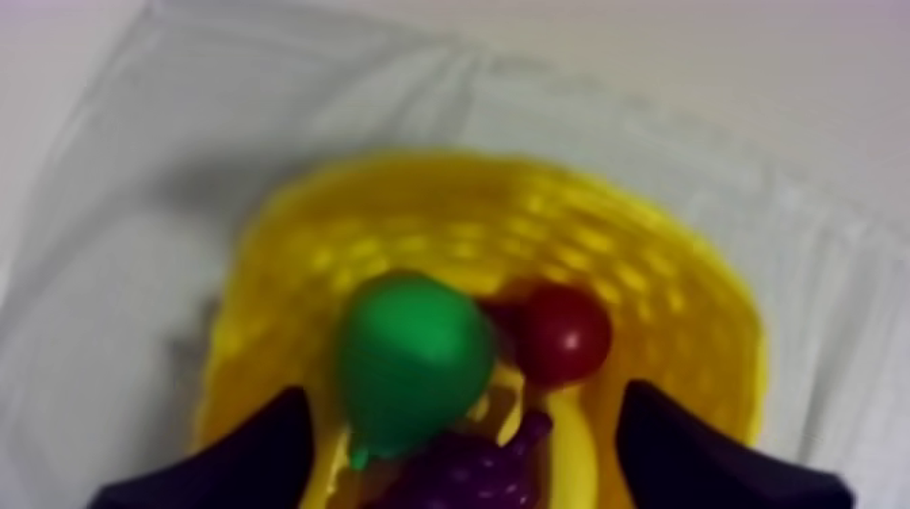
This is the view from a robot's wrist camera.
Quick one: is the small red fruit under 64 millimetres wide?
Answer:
yep
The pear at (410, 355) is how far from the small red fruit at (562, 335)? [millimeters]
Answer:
69 millimetres
